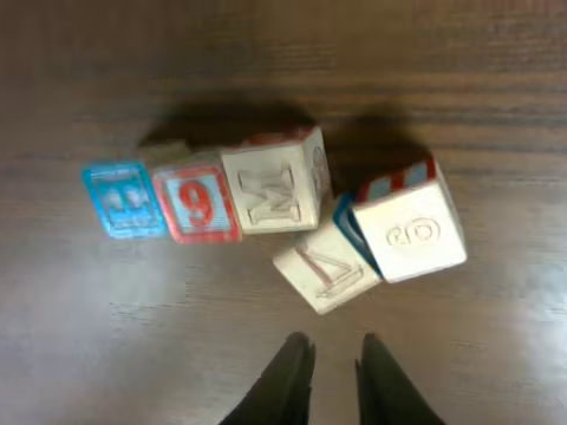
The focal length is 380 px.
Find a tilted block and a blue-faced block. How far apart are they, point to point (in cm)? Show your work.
Tilted block: pixel (326, 270), depth ≈ 14.1 cm
Blue-faced block: pixel (122, 200), depth ≈ 14.6 cm
Gap across the image ≈ 8.3 cm
Depth gap = 14.6 - 14.1 = 0.5 cm
Total distance = sqrt(gap across the image^2 + depth gap^2) = sqrt(8.3^2 + 0.5^2) = 8.3 cm
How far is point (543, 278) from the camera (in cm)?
15.7
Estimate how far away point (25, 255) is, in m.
0.215
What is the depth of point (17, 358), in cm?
25.8
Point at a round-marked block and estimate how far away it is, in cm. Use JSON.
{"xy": [410, 230], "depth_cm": 12.7}
